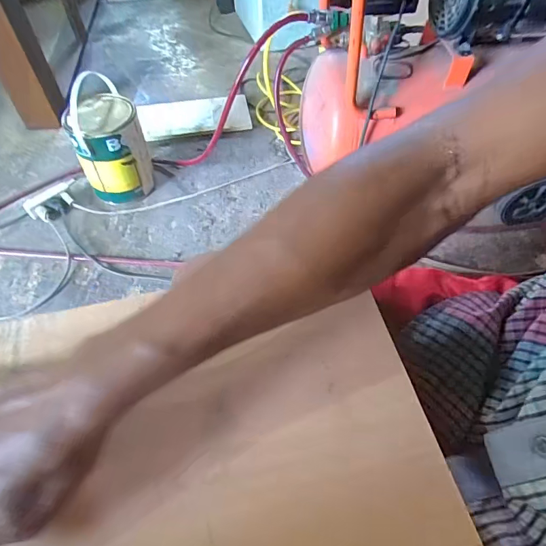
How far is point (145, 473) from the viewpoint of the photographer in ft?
0.759

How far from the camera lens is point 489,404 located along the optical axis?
0.321 m

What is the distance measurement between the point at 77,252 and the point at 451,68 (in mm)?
882

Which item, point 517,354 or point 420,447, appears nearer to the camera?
point 420,447

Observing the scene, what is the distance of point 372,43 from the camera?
0.730 meters

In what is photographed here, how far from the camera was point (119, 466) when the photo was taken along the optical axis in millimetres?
231

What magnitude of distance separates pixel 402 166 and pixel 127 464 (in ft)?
0.726

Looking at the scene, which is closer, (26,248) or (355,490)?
(355,490)

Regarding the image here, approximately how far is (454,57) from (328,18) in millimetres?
251

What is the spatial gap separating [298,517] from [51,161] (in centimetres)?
118.5

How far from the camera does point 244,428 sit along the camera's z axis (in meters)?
0.247

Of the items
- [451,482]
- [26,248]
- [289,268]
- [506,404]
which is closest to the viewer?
[289,268]

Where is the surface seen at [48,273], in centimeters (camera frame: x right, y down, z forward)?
(-51.2, 0.1, 92.3)

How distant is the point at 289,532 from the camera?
0.714 ft

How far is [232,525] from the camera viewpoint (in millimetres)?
219

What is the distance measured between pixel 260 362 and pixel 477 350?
7.18 inches

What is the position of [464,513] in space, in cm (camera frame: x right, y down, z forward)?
(10.5, 13.2, 22.2)

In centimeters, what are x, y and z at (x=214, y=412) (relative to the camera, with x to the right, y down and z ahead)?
(-3.6, 8.7, 25.1)

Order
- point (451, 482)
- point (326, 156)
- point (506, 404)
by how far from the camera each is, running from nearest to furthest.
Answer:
point (451, 482), point (506, 404), point (326, 156)

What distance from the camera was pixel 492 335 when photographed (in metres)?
0.332

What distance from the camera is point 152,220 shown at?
3.324 feet

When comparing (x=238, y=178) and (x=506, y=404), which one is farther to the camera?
(x=238, y=178)
